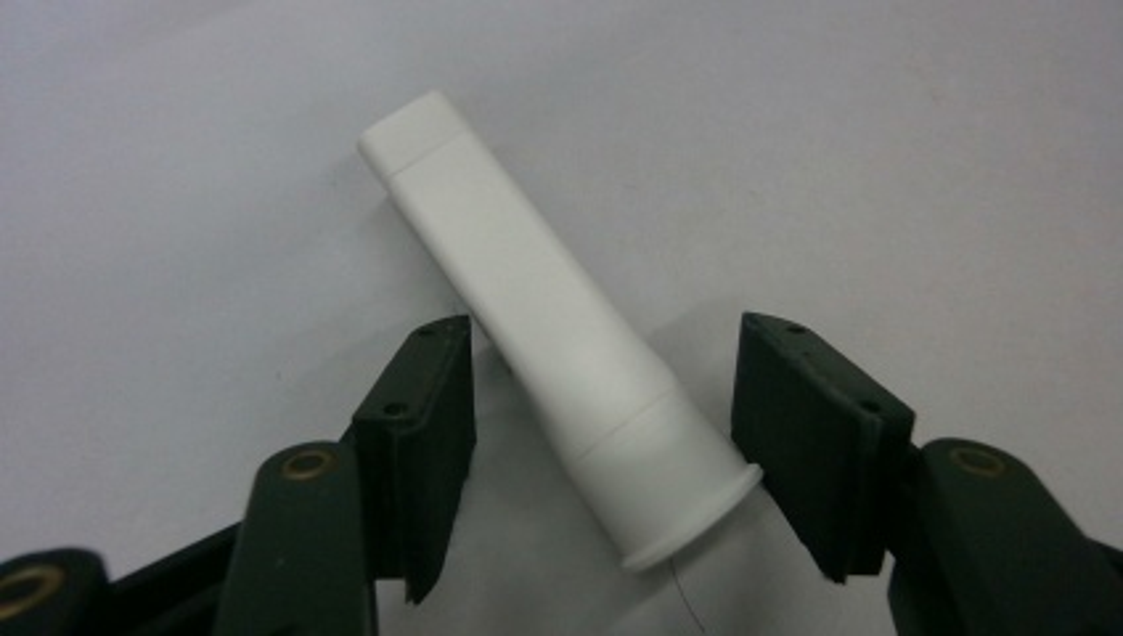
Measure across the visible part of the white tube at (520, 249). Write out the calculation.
Actual span ≈ 8.6 cm
Endpoints: (424, 97), (699, 531)
Apparent span = √((699 − 424)² + (531 − 97)²) = 514 px
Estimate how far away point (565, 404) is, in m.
0.087
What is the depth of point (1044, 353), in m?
0.113
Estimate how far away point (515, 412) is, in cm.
10.7
